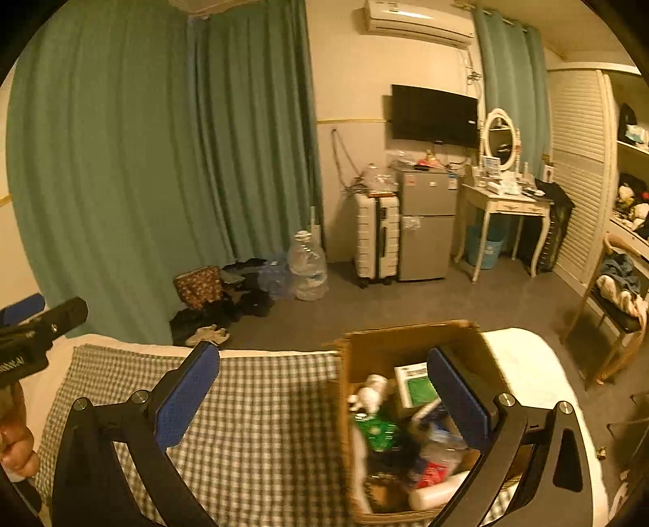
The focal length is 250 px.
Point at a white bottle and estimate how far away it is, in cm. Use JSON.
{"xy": [307, 264], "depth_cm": 155.0}
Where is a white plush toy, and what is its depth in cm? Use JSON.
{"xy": [370, 396], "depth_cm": 37.7}
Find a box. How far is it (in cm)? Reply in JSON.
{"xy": [368, 352], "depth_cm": 38.1}
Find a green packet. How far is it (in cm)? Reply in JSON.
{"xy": [379, 432], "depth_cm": 32.8}
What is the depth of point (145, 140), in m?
1.014
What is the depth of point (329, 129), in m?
1.623
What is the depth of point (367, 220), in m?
1.522
